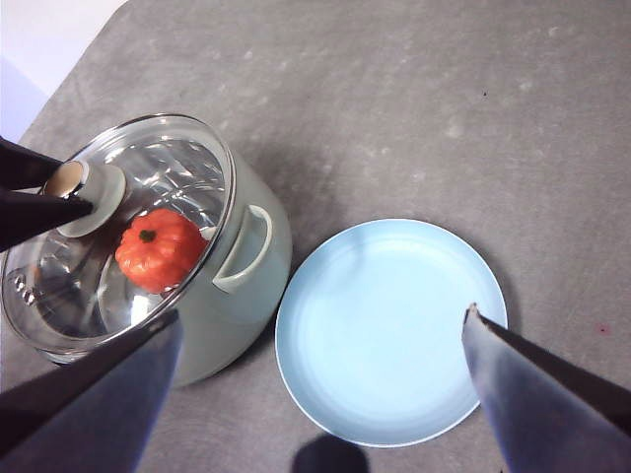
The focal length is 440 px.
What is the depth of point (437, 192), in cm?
44.8
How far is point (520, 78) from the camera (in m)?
0.476
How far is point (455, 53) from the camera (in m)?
0.527
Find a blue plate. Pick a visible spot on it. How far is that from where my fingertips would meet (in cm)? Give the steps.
Where the fingertips would meet: pixel (323, 321), depth: about 13.4 cm
Blue plate: pixel (390, 329), depth: about 39.5 cm
Forward = object depth - fingertip depth = 39.5 - 13.4 = 26.1 cm
Right of the fingertips: about 6.0 cm
Down from the fingertips: about 5.8 cm
Distance = sqrt(forward^2 + right^2 + down^2) = sqrt(26.1^2 + 6.0^2 + 5.8^2) = 27.4 cm
